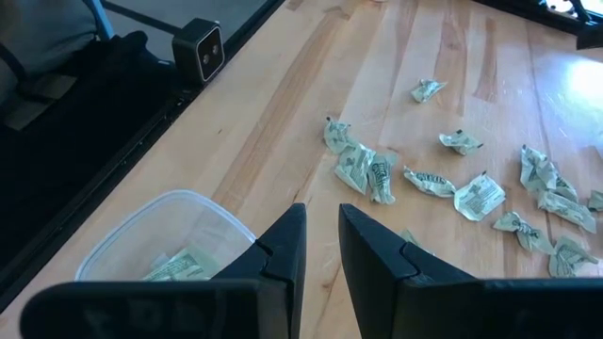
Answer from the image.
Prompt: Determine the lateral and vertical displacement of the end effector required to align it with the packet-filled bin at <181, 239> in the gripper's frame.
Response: Move the gripper 9.7 cm to the left and 7.2 cm down.

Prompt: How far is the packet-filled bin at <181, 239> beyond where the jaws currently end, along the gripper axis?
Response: 9.5 cm or so.

